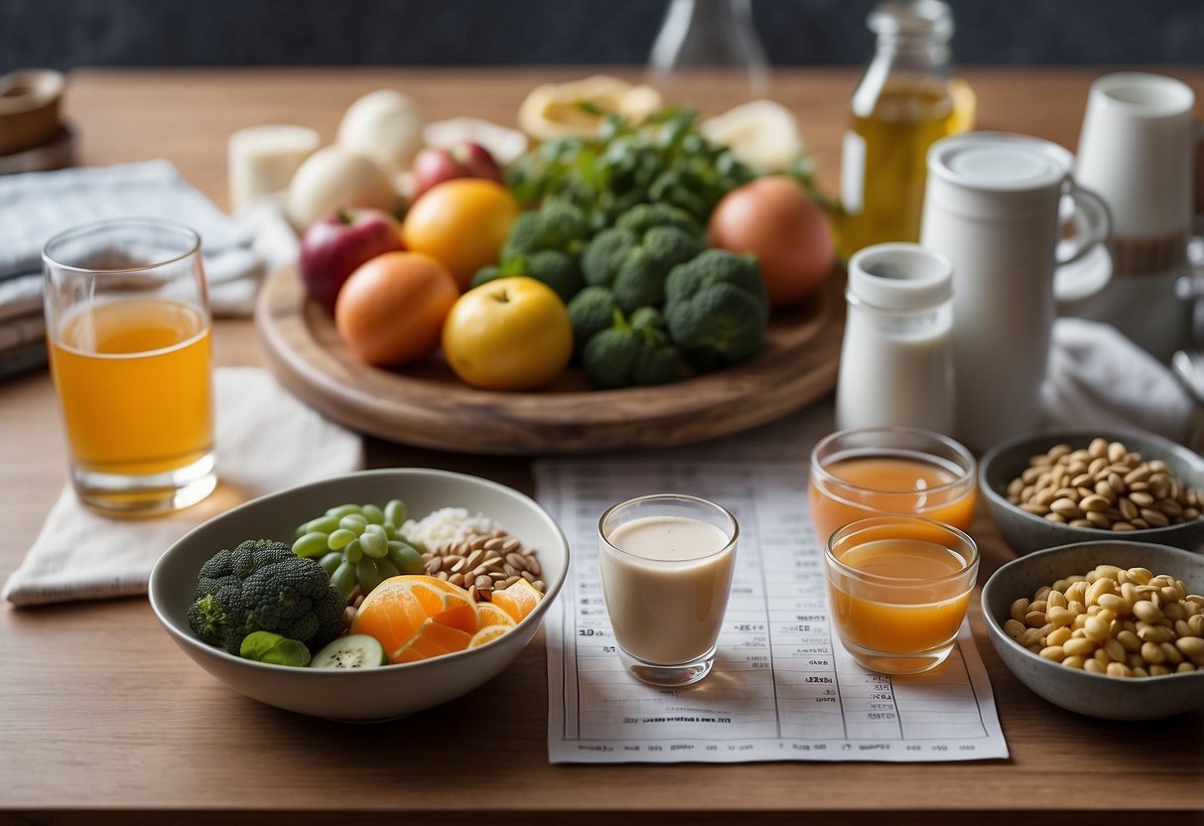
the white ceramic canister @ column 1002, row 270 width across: 0.089 metres
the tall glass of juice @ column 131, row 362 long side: 0.142 metres
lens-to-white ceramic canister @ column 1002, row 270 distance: 0.962 metres
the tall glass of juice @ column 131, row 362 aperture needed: 0.077 metres
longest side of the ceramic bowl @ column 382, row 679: 0.177 metres
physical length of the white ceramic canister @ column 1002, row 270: 0.157 metres
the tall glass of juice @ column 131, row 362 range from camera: 0.912 metres
